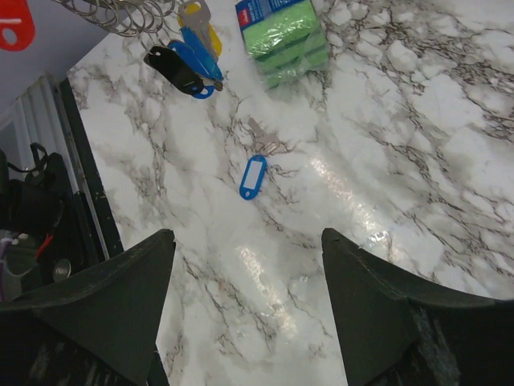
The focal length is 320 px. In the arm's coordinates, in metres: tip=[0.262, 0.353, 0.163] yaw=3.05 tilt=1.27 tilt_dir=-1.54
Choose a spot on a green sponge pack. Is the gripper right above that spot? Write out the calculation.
Green sponge pack: at (283, 32)
Where the gripper would land: (313, 274)
Offset right in the picture ≈ 0.001 m
Offset up in the picture ≈ 0.214 m
Picture right, in the arm's axes = (cos(yaw), sin(yaw)) = (cos(3.05), sin(3.05)) = (-0.996, 0.091)
Picture up, in the arm's axes = (-sin(yaw), cos(yaw)) = (-0.091, -0.996)
Move = offset right × picture right + offset up × picture up = 0.001 × (-0.996, 0.091) + 0.214 × (-0.091, -0.996) = (-0.020, -0.213) m
New position = tip + move = (0.262, 0.353) + (-0.020, -0.213) = (0.242, 0.140) m
Length of the move = √((-0.020)² + (-0.213)²) = 0.214 m
Lined up (within 0.02 m)? 0.214 ≥ 0.02, so no
